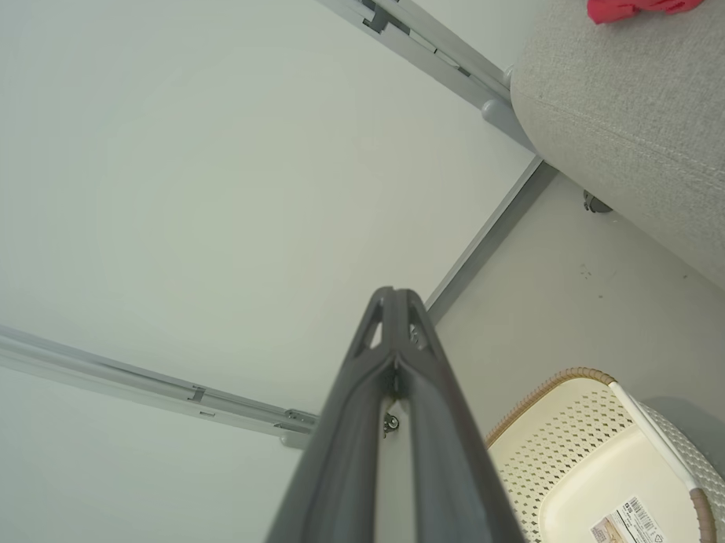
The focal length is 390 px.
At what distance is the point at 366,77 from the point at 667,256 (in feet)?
1.858

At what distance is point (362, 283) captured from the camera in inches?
36.38

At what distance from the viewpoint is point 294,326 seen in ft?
3.226

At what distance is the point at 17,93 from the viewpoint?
680 millimetres

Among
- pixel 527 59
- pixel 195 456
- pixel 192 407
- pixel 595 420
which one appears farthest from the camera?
pixel 192 407

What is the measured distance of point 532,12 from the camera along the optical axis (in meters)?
0.641

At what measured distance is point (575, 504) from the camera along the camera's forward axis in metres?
0.503

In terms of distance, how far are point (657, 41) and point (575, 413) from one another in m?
0.404

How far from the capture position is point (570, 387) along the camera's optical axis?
43.7cm

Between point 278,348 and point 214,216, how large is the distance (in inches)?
15.20

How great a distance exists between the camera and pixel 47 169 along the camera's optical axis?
754 millimetres

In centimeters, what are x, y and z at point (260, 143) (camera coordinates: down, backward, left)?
(-24.6, -74.9, 19.7)

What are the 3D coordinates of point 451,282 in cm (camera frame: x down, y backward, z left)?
(3.2, -101.8, -23.5)

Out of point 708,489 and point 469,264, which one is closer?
point 708,489

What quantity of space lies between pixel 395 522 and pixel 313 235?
0.658 meters

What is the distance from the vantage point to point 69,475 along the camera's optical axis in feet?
2.461

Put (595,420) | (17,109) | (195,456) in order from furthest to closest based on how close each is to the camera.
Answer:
(195,456) > (17,109) > (595,420)

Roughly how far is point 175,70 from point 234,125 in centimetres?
12.7

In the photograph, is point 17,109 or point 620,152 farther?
point 17,109

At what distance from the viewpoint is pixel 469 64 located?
0.685 meters

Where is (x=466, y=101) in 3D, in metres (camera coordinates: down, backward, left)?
(-0.322, -0.720, -0.197)

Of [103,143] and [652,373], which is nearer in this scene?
[652,373]

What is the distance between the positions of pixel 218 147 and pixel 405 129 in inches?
14.21
